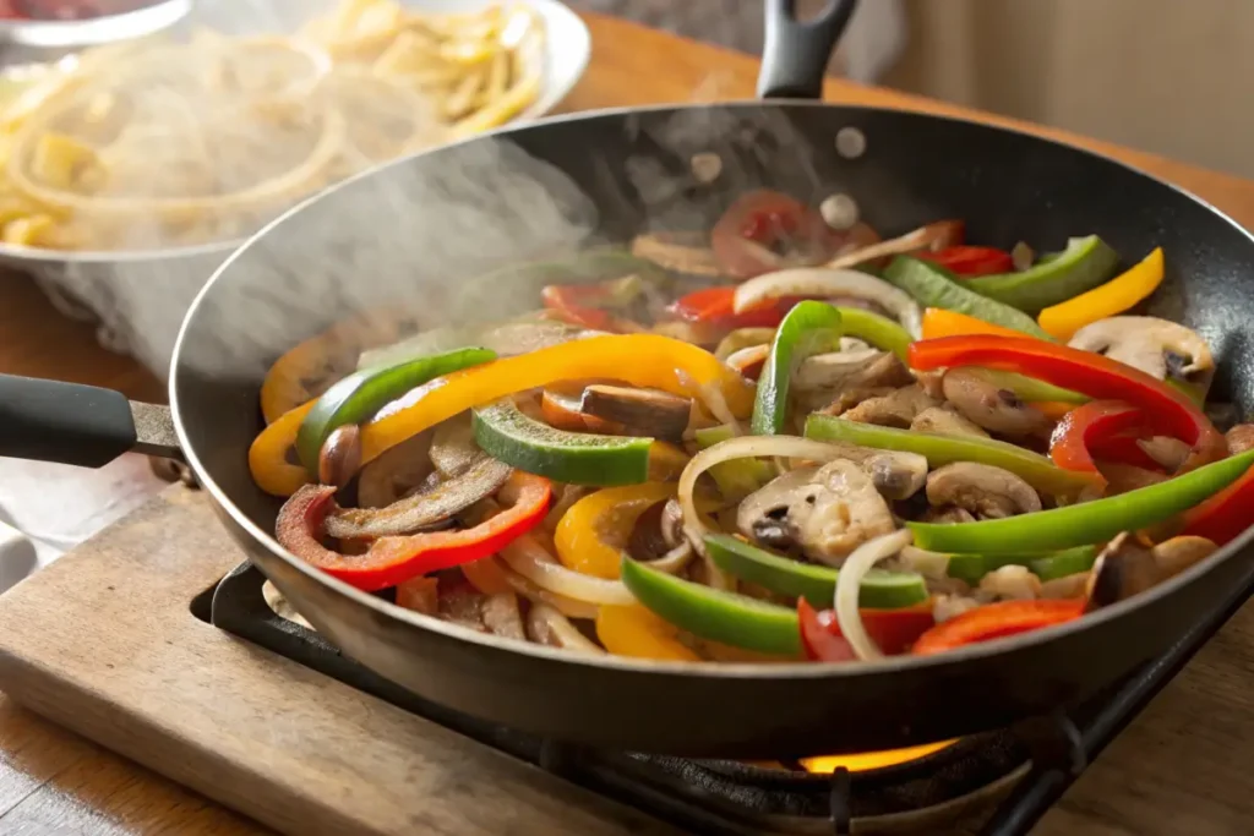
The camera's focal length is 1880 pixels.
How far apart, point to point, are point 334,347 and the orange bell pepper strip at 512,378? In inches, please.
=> 3.0
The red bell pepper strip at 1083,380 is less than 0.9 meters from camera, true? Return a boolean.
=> true
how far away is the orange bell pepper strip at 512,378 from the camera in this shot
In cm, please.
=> 48.2
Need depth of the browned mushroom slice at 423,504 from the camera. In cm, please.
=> 46.0
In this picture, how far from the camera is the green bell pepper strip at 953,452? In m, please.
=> 0.452
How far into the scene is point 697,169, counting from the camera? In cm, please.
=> 58.8
